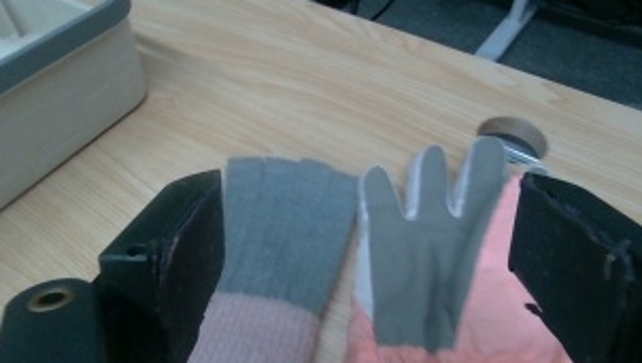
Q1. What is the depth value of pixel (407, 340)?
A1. The depth is 19.7 centimetres.

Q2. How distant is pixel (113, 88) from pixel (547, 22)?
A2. Best guess: 156.4 centimetres.

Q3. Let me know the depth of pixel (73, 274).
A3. Roughly 26.2 centimetres from the viewpoint.

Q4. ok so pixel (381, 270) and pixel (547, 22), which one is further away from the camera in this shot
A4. Pixel (547, 22) is the more distant one.

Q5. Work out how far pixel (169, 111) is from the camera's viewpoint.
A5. I'd estimate 35.4 centimetres.

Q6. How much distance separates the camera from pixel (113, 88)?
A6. Looks like 32.3 centimetres.

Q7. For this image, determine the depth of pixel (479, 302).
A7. About 20.4 centimetres from the camera.

